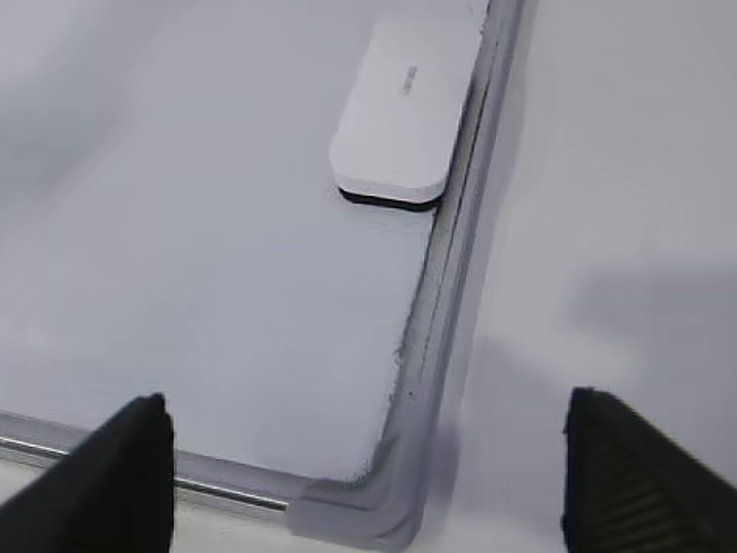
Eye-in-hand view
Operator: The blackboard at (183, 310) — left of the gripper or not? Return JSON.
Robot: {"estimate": true}
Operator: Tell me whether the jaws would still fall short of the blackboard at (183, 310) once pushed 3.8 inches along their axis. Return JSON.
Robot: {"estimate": true}
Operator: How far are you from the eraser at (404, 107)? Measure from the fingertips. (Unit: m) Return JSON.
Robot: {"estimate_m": 0.303}
